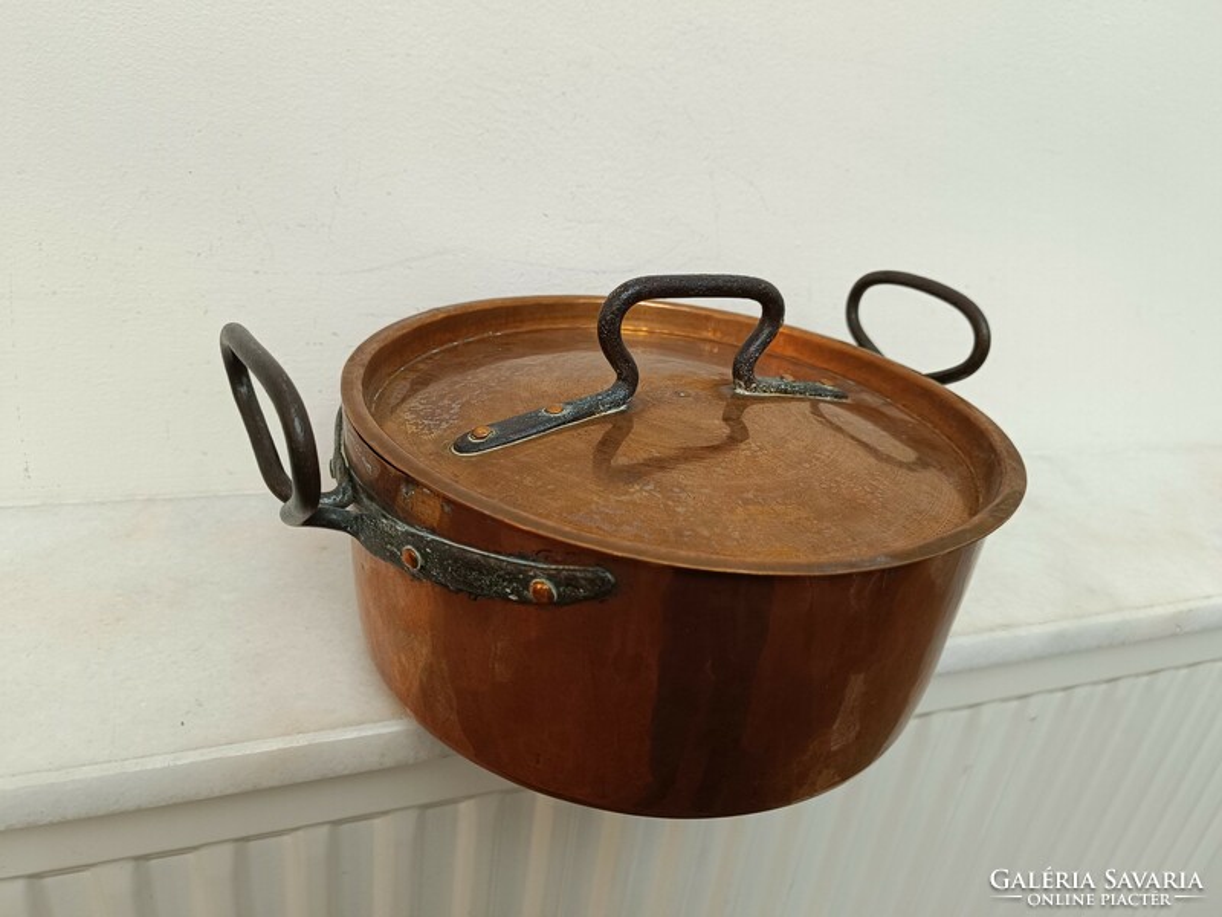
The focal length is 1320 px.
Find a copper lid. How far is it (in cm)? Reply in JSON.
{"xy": [683, 436], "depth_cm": 49.5}
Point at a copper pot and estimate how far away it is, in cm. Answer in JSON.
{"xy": [649, 535], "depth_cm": 43.1}
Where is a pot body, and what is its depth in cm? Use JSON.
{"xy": [656, 667], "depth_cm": 41.8}
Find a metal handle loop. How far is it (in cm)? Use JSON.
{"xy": [630, 366], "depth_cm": 50.1}
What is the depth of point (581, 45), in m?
0.618
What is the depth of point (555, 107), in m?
0.627
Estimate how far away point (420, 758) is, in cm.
52.1
